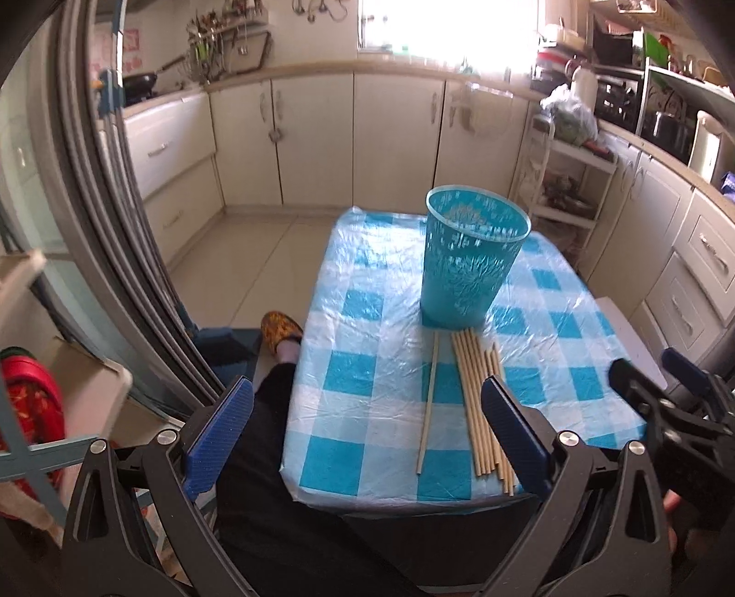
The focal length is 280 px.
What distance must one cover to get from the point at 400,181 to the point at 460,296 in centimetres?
102.7

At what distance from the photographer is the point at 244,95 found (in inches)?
37.36

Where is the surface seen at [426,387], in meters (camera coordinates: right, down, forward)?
(0.070, 0.103, 0.308)

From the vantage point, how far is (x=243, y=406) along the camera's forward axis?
0.099 meters

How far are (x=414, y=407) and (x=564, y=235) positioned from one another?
118.2 cm

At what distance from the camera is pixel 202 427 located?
0.073 meters

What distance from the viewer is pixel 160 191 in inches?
34.20

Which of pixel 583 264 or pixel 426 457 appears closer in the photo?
pixel 426 457

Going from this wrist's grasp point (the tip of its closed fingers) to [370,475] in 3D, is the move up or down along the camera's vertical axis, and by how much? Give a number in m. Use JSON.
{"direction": "down", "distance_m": 0.134}

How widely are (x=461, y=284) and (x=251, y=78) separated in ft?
4.208

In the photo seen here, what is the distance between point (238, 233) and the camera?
1.312 m

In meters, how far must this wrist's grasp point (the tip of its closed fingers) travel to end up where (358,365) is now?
0.203

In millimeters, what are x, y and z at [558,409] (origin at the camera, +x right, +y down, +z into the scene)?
(242, 139, 273)

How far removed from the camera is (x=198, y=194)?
1.147 metres

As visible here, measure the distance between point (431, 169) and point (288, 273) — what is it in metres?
0.762

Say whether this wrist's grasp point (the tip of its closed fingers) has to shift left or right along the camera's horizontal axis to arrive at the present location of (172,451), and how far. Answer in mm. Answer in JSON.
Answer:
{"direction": "left", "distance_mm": 55}

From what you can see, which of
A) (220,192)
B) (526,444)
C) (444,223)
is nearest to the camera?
(526,444)

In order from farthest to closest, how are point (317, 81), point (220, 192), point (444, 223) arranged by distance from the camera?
point (220, 192), point (317, 81), point (444, 223)

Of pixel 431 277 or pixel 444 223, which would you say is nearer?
pixel 444 223

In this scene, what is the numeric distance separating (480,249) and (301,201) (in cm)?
124.4

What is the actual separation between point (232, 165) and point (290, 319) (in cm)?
95.3

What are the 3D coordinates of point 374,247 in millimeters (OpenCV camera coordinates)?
(17, -90, 496)

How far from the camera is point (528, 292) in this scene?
429 mm

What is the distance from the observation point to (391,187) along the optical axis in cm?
123.2

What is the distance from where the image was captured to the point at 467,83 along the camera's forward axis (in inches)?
31.03

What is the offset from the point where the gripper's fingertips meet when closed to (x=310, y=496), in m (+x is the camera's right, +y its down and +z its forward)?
(-0.051, 0.150, 0.083)
